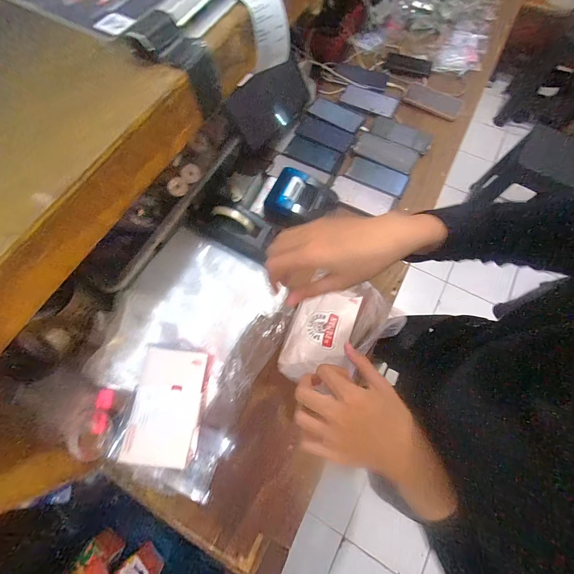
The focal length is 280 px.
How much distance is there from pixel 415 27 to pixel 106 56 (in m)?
1.178

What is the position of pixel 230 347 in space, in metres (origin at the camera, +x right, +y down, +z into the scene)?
(-0.118, 0.126, 0.605)

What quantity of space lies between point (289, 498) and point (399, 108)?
3.414 feet

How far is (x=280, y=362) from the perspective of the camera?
1.758 feet

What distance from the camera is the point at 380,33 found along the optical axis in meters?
0.944

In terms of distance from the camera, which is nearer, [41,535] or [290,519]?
[290,519]

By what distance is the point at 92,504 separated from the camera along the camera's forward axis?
1141mm

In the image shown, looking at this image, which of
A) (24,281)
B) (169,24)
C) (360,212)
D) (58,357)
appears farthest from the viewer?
(360,212)

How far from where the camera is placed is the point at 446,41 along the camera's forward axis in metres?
0.954

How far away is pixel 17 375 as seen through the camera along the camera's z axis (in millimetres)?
526

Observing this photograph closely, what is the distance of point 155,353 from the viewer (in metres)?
0.528

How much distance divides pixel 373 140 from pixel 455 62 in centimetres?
51.7

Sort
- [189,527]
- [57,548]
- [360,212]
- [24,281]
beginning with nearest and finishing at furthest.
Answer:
1. [24,281]
2. [189,527]
3. [360,212]
4. [57,548]

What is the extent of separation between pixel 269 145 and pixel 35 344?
0.722 m

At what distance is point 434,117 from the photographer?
0.809 m

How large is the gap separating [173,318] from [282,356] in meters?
0.250

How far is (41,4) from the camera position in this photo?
14.16 inches

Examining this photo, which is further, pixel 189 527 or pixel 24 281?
pixel 189 527

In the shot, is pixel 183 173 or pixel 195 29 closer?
pixel 195 29

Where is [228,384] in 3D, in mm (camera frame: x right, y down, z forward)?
(-116, 193, 575)

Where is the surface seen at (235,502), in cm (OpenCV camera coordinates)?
(-9.1, 38.5, 53.0)

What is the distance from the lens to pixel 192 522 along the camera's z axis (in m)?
0.509

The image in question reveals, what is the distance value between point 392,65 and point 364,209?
2.073ft
